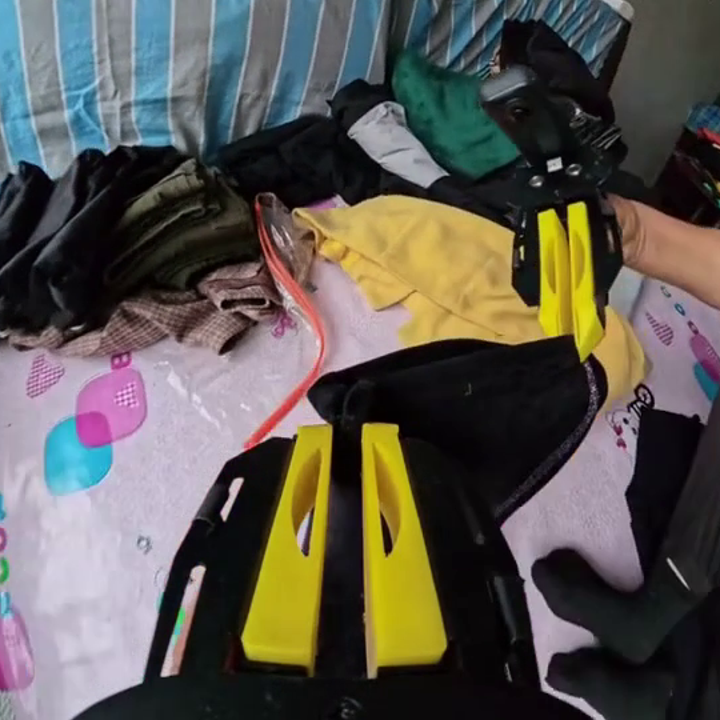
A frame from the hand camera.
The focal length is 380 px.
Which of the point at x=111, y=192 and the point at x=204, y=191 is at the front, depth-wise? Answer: point at x=111, y=192
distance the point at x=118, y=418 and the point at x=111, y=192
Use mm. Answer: 387
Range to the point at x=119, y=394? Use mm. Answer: 583
